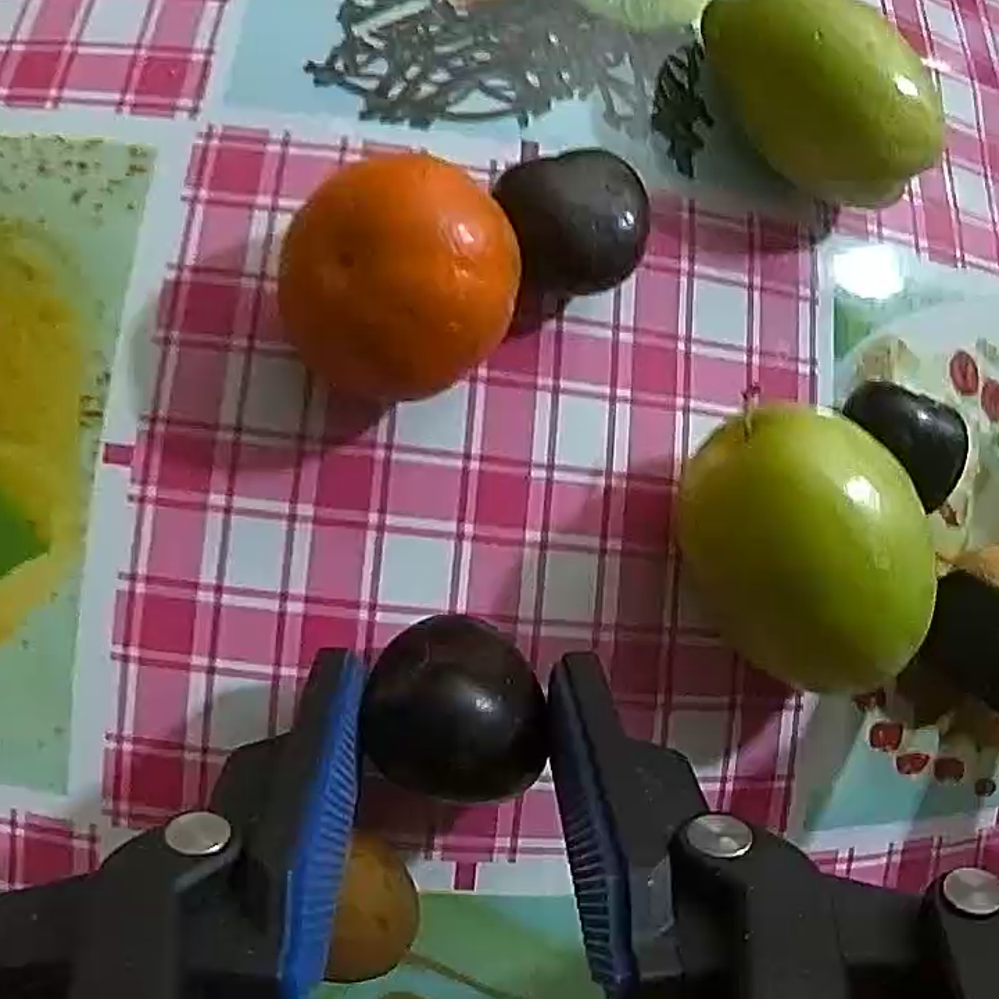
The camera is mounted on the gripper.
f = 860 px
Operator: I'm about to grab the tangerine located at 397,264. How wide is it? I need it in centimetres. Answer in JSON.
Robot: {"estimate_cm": 3.6}
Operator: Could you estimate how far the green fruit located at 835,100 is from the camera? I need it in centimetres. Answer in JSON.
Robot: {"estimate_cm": 13.2}
